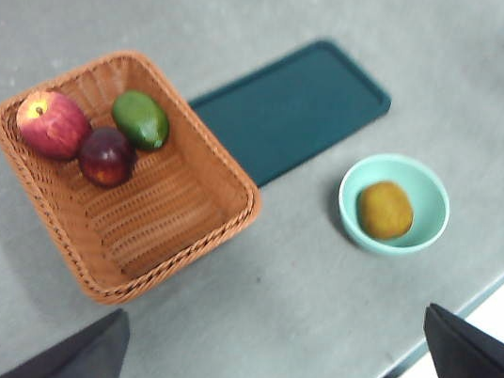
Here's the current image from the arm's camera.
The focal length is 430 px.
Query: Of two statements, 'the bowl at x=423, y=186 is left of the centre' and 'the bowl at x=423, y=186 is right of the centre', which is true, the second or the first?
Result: The second.
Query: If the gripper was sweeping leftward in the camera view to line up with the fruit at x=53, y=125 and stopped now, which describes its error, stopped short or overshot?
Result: Stopped short.
